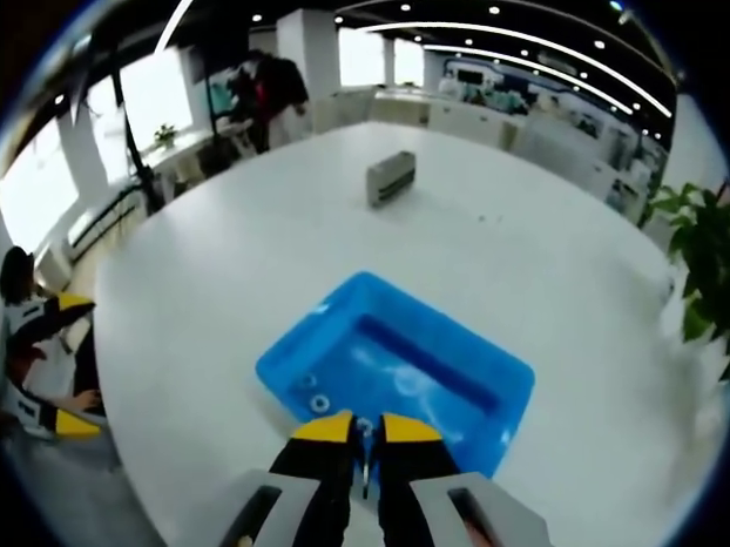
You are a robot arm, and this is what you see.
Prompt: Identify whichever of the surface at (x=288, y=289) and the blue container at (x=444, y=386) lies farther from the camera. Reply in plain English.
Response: The surface at (x=288, y=289) is further.

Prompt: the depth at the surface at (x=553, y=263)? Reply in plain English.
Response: It's about 0.300 metres away.

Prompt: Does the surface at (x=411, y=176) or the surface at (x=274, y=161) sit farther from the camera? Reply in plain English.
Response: The more distant is the surface at (x=274, y=161).

